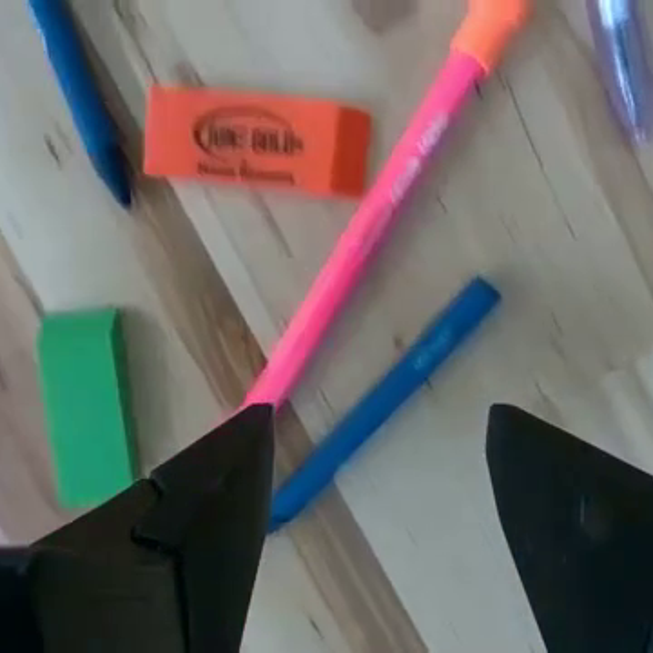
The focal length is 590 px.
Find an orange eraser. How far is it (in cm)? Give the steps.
Position in the image: (256, 140)
Opposite edges: (144, 127), (369, 152)
Size in pixels = √((369 − 144)² + (152 − 127)²) = 226 px
True size ≈ 5.1 cm
Depth = focal length × true size ÷ size in pixels = 590 × 5.1 ÷ 226 = 13.3 cm
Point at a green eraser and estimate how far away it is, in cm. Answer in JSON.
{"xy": [87, 403], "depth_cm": 14.5}
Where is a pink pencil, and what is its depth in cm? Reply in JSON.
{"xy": [370, 200], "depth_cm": 13.2}
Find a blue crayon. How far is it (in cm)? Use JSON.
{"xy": [378, 399], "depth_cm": 13.9}
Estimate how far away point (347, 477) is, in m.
0.146
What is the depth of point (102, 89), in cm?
13.7
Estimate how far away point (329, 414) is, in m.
0.144
